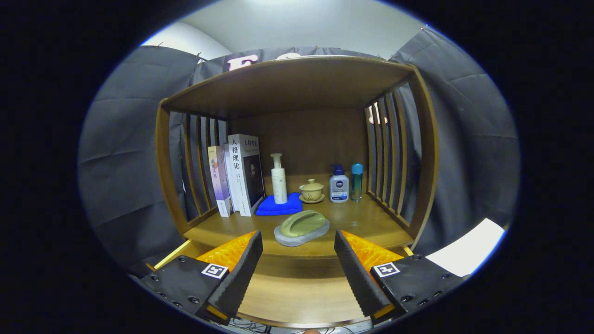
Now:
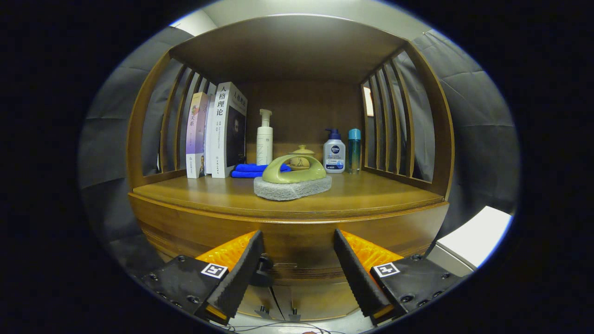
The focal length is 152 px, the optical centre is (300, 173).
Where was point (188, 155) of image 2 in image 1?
[218, 200]
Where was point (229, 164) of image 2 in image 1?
[252, 203]
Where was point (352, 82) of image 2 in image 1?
[356, 106]
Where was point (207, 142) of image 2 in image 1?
[231, 188]
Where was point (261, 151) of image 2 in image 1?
[277, 190]
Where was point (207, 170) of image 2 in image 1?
[235, 209]
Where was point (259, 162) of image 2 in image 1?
[276, 199]
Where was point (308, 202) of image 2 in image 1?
[310, 246]
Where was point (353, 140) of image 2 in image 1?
[356, 174]
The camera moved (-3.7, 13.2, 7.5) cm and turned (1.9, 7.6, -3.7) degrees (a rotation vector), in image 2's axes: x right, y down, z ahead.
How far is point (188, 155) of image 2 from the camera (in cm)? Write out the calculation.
Same point in image 1: (218, 200)
Lens distortion: too large to triangulate
Depth ≈ 27.5 cm
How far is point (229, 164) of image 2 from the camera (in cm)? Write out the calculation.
Same point in image 1: (252, 203)
Lens distortion: too large to triangulate
Depth ≈ 33.4 cm
